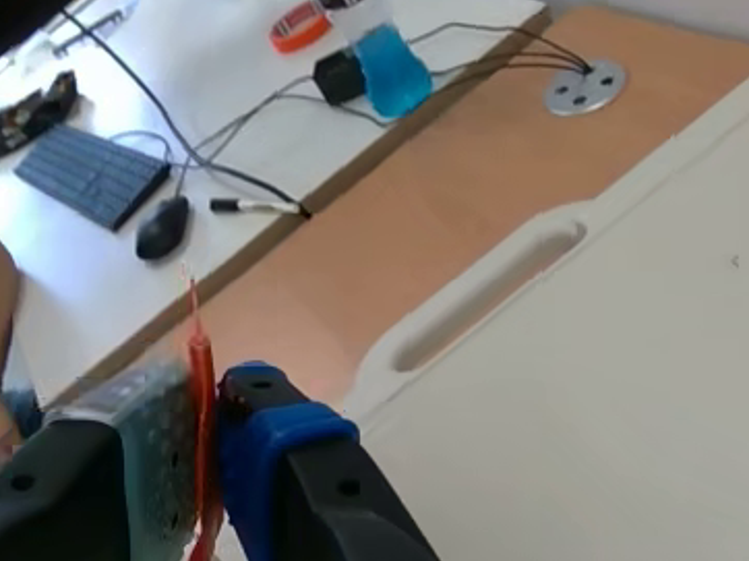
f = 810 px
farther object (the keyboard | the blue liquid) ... keyboard
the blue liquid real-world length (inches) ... 4
